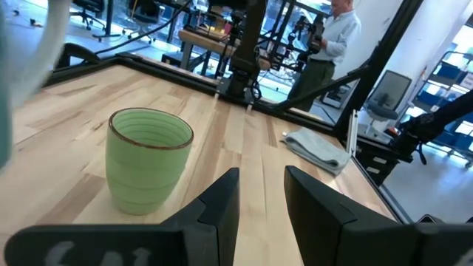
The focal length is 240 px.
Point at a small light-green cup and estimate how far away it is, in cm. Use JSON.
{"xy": [148, 159], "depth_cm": 23.0}
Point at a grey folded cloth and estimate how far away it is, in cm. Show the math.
Location: (318, 148)
Edges: (288, 133), (345, 166)
Apparent size = sqrt((345 - 288)^2 + (166 - 133)^2) = 66 px
Actual size ≈ 15.8 cm
Distance = focal length * actual size / apparent size = 240 * 15.8 / 66 = 57.5 cm
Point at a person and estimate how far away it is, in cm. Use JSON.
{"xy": [329, 44], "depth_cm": 200.3}
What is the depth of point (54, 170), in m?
0.29
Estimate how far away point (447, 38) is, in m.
3.63
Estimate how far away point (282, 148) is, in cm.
57.4
